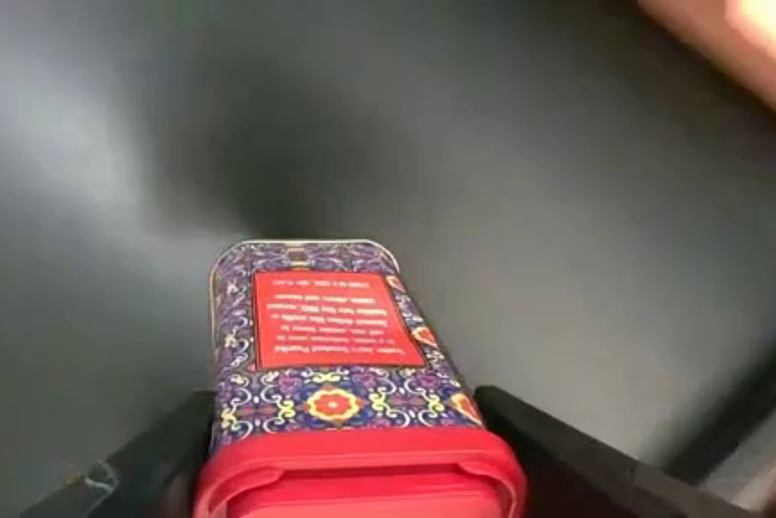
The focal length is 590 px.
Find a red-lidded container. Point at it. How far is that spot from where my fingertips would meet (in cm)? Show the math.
Where the fingertips would meet: pixel (361, 419), depth ≈ 10.9 cm
Red-lidded container: pixel (361, 493), depth ≈ 7.6 cm
Forward = object depth − fingertip depth = 7.6 − 10.9 = -3.3 cm
Right of the fingertips ≈ -0.3 cm
Down from the fingertips ≈ 0.4 cm
Distance = √(forward² + right² + down²) = √((-3.3)² + (-0.3)² + 0.4²) = 3.3 cm
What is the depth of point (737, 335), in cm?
23.6
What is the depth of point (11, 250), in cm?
21.5
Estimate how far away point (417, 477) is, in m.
0.08
